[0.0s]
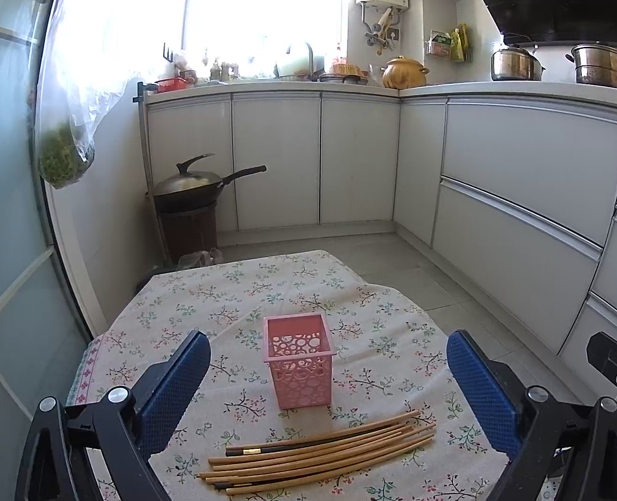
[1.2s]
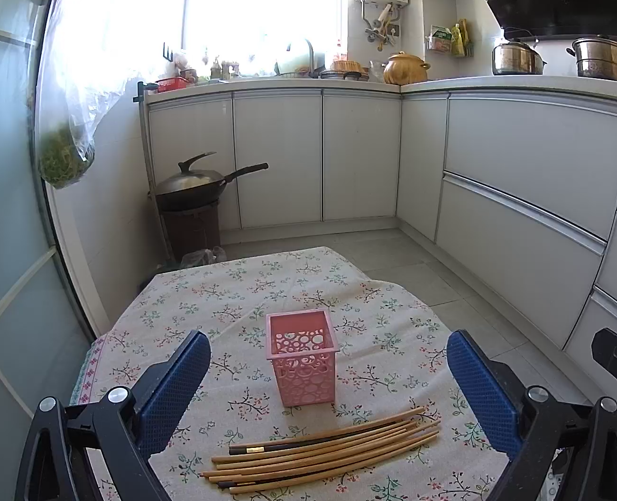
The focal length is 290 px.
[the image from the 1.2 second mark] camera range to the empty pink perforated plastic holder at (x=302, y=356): 28.9 cm.
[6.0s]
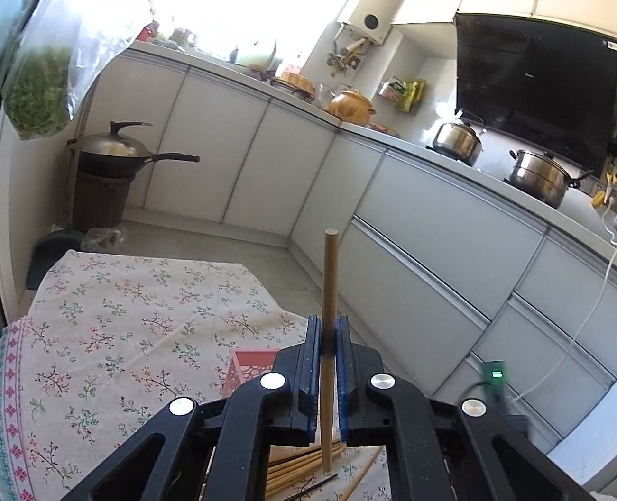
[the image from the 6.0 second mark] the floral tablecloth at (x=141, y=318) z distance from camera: 42.7 cm.
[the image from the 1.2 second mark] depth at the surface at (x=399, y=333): 44.6 cm.
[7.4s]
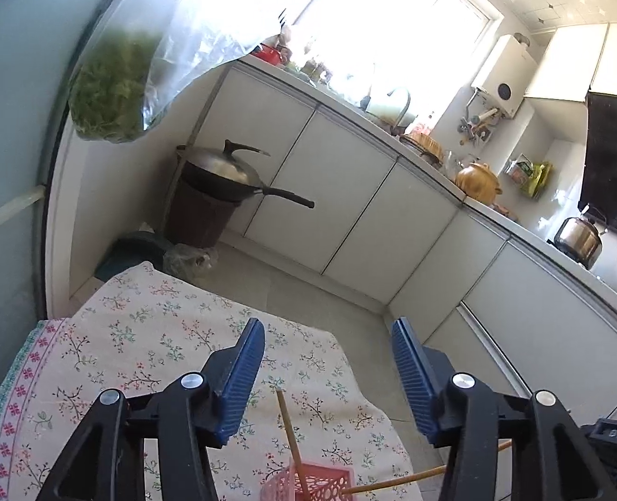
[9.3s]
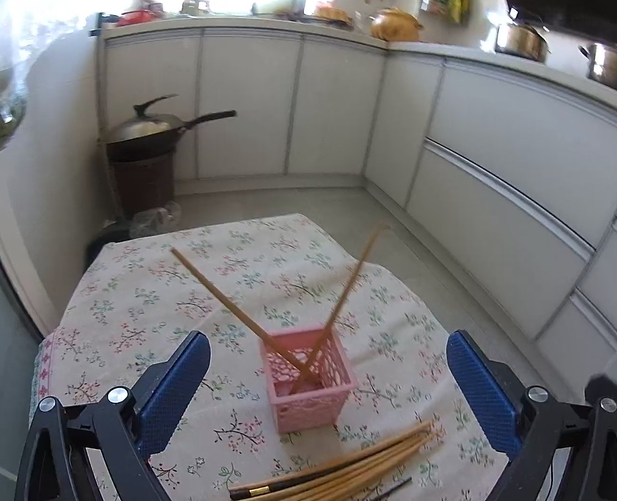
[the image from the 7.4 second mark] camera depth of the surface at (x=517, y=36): 121.9 cm.
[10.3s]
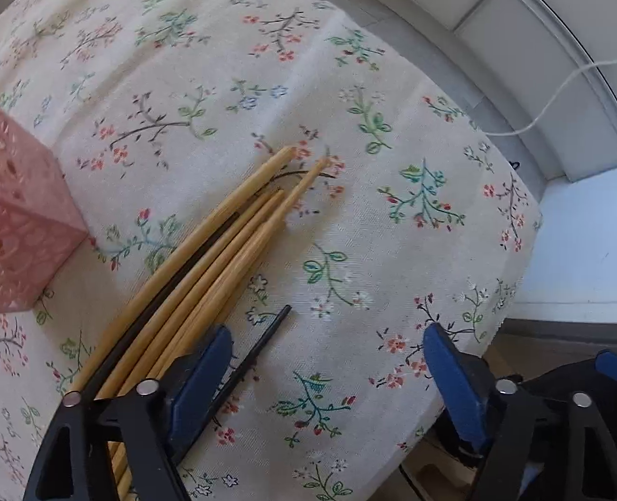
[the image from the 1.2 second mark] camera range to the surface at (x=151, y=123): 108.3 cm.
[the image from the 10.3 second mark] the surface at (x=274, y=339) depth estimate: 13.3 cm.
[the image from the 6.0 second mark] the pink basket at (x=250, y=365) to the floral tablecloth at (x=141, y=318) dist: 22.0 cm.
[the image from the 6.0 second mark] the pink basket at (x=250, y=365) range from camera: 36.1 cm.
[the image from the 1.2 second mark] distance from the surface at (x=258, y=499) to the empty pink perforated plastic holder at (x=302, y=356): 17.0 cm.
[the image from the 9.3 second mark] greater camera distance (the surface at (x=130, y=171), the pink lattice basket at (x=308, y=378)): The surface at (x=130, y=171).
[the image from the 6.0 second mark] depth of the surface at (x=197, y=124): 109.5 cm.
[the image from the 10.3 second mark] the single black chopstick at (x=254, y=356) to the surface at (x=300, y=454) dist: 6.0 cm.
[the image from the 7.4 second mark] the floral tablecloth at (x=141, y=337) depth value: 37.5 cm.
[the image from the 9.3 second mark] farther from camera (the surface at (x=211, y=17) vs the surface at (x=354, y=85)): The surface at (x=354, y=85).
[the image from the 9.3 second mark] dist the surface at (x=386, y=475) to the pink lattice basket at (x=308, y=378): 14.4 cm.
